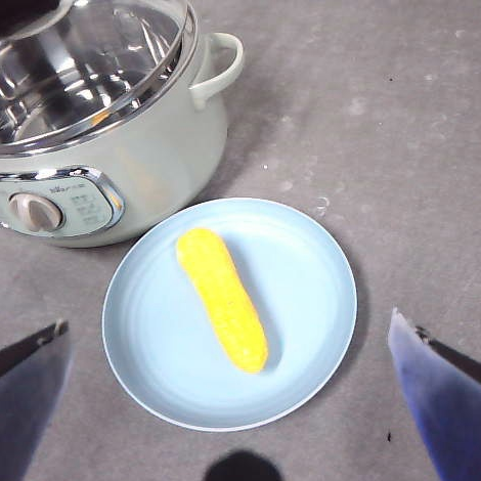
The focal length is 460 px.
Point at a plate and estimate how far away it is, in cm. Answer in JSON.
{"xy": [167, 357], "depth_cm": 36.1}
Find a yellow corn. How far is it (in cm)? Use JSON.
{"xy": [203, 255], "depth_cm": 36.8}
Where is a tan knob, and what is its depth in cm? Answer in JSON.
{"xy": [35, 210], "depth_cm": 35.9}
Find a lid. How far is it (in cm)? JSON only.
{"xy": [39, 84], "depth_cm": 47.8}
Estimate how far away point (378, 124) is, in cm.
47.5
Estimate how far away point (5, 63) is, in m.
0.449
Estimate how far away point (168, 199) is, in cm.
40.1
